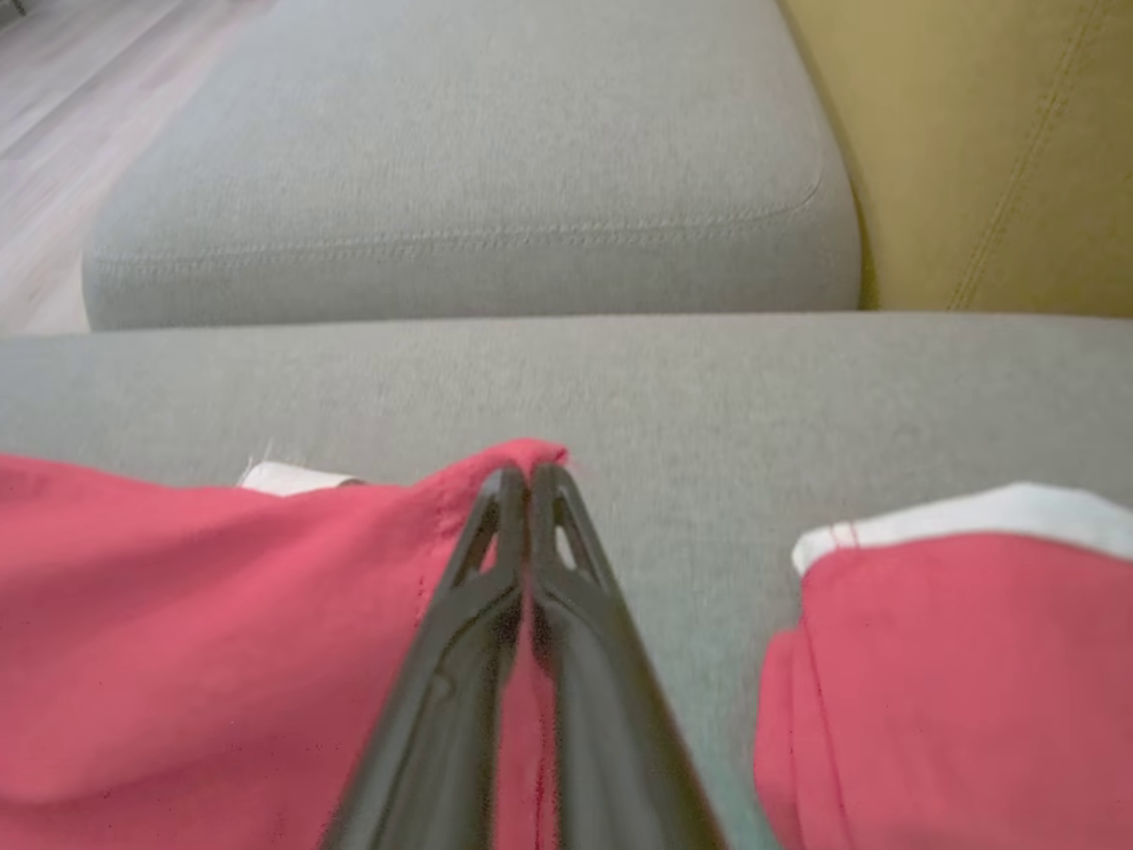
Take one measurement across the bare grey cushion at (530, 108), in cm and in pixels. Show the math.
Physical span ~ 49.4 cm
Edge pixels: (177, 118), (817, 101)
Span in the image = sqrt((817 - 177)**2 + (118 - 101)**2) = 640 px
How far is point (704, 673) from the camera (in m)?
0.171
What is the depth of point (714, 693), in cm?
16.7
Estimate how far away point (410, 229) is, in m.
0.408
